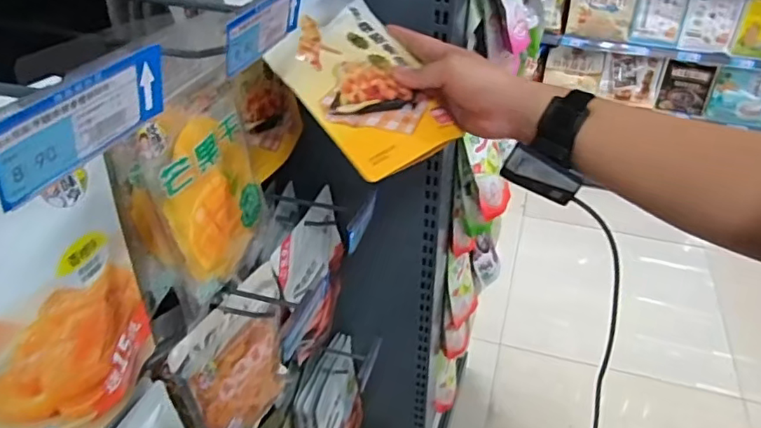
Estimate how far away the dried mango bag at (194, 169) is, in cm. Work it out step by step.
Endpoints: (164, 63), (220, 290)
Actual span ≈ 20.0 cm
Apparent span = sqrt((220 - 164)^2 + (290 - 63)^2) = 234 px
Focal length ≈ 550 px
Depth = focal length * actual span / apparent span = 550 * 20.0 / 234 = 47.0 cm
